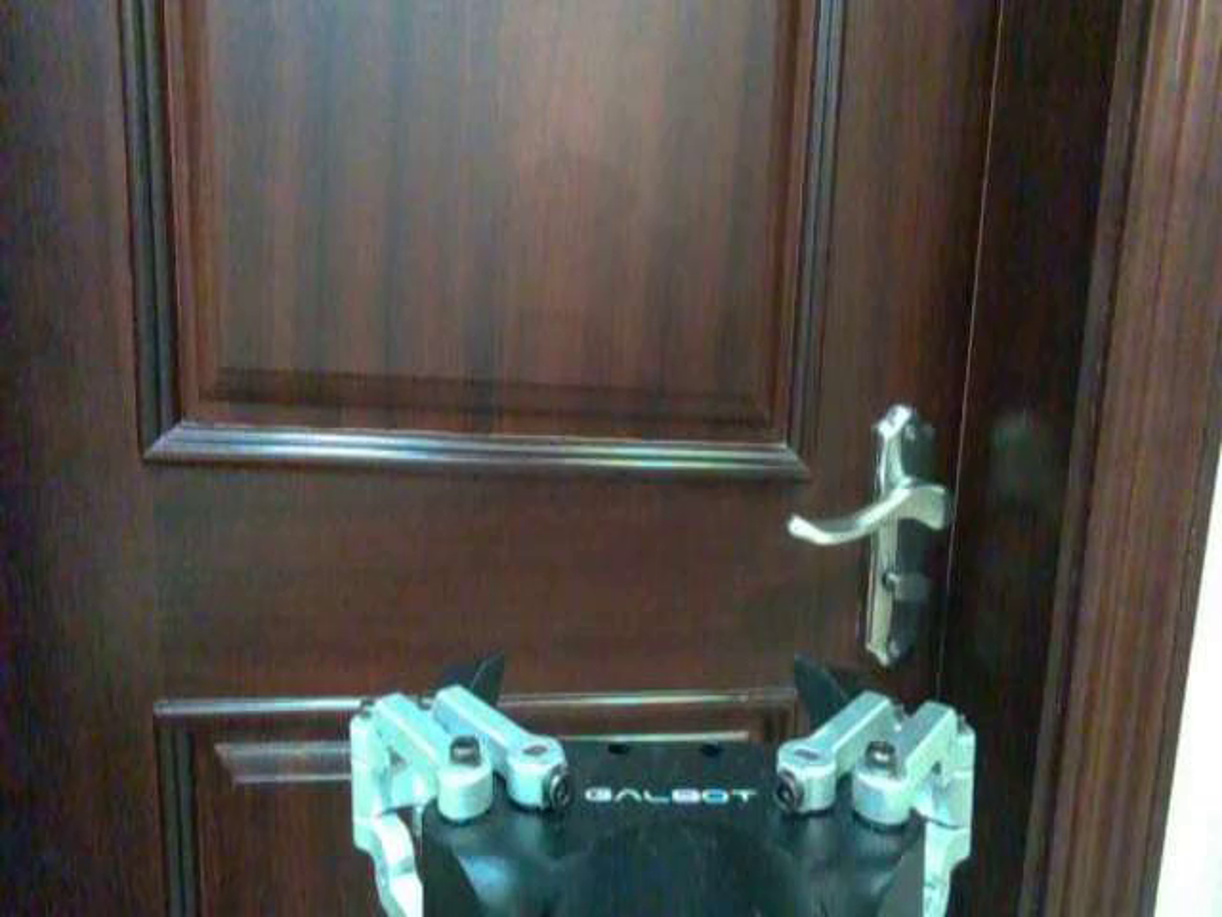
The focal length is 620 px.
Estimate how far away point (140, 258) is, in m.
0.370
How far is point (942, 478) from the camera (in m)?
0.452
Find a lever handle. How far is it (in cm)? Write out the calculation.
Position in the image: (919, 501)
Endpoints: (788, 525), (949, 503)
Size in pixels = √((949 - 788)² + (525 - 503)²) = 162 px
Real size ≈ 11.0 cm
Depth = focal length · real size / size in pixels = 620 · 11.0 / 162 = 42.1 cm
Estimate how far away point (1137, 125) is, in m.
0.337
